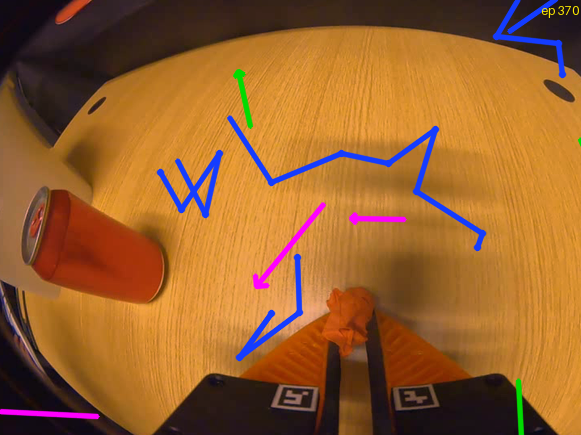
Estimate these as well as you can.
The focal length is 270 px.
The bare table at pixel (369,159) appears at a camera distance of 7.9 in.
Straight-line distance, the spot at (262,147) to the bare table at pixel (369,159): 4.0 in.
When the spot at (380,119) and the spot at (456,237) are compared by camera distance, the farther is the spot at (380,119).
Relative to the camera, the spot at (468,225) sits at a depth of 6.2 in.
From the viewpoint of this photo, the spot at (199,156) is 9.9 in away.
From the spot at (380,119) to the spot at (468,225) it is 5.4 in.
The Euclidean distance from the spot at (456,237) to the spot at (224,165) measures 8.4 in.
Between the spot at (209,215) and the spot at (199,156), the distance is 3.2 in.
